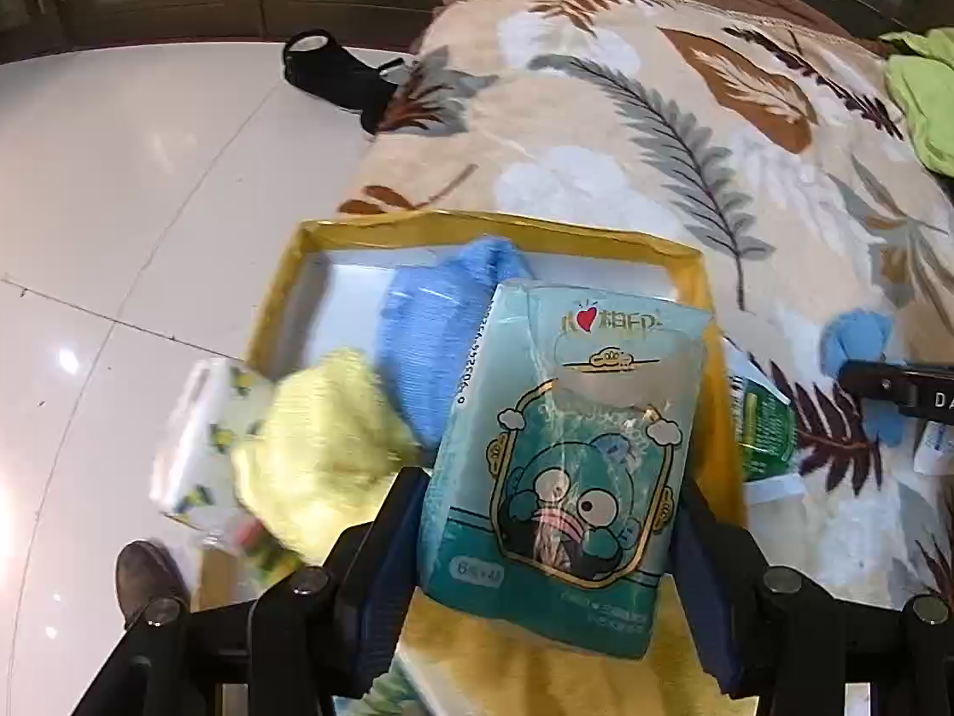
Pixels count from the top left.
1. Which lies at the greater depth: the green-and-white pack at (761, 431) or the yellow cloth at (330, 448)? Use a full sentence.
Comparing the green-and-white pack at (761, 431) with the yellow cloth at (330, 448), the object at greater depth is the green-and-white pack.
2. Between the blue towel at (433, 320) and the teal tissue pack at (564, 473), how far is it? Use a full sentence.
The Euclidean distance from the teal tissue pack at (564, 473) to the blue towel at (433, 320) measures 0.098 m.
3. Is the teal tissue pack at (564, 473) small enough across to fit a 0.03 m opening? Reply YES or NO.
NO.
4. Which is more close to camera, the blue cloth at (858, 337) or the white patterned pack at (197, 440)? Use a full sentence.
When the blue cloth at (858, 337) and the white patterned pack at (197, 440) are compared by distance to the camera, the closer is the white patterned pack.
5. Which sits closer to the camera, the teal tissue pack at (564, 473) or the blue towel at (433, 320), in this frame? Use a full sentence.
Of the teal tissue pack at (564, 473) and the blue towel at (433, 320), the camera is closer to the teal tissue pack.
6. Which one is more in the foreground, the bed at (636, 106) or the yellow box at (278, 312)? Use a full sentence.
In this photo, of the bed at (636, 106) and the yellow box at (278, 312), the one closer to the camera is the yellow box.
